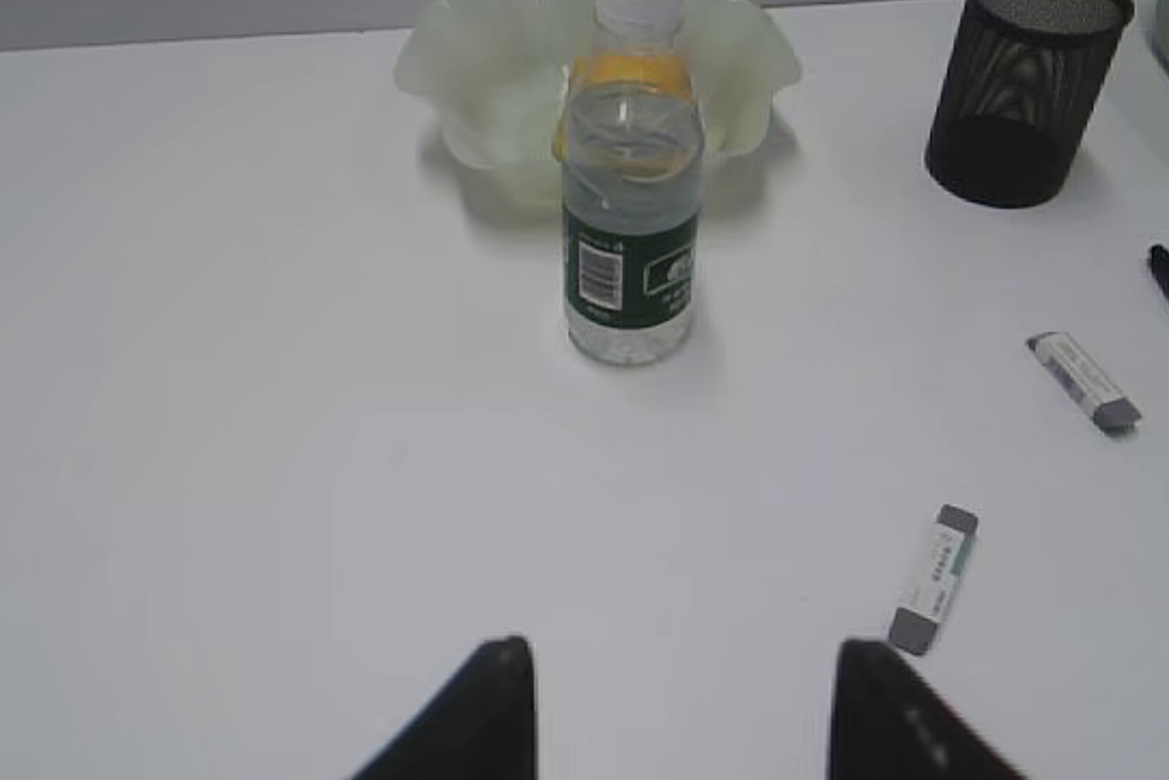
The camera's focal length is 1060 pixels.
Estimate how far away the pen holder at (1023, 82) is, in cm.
52.3
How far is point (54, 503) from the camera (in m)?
0.422
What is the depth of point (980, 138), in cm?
54.8
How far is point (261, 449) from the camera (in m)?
0.442
